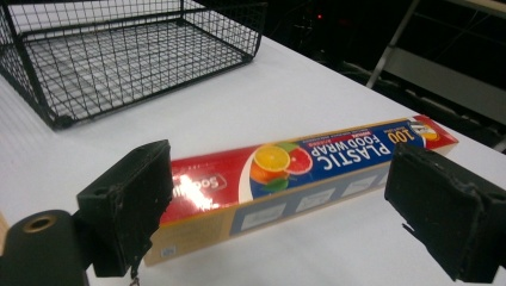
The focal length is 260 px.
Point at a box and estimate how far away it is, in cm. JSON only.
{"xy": [245, 187], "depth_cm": 18.7}
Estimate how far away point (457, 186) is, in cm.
6.2
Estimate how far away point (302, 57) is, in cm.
51.7
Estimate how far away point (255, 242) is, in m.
0.21
